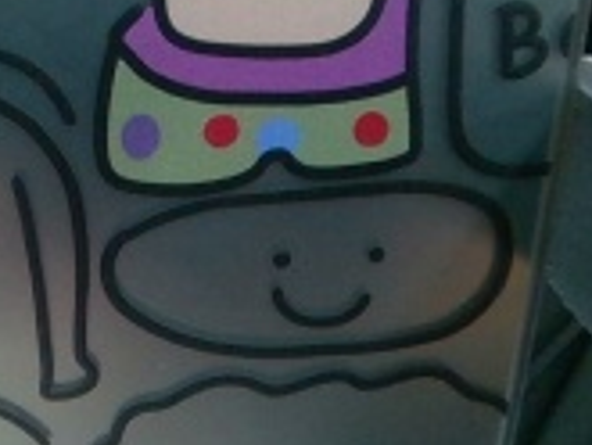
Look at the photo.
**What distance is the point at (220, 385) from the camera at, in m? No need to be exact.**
0.08

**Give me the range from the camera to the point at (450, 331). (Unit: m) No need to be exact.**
0.09

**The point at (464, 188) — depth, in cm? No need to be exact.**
8

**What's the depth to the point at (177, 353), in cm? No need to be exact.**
8

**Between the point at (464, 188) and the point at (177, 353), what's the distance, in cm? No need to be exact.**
3

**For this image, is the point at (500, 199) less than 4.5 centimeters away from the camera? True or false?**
False.

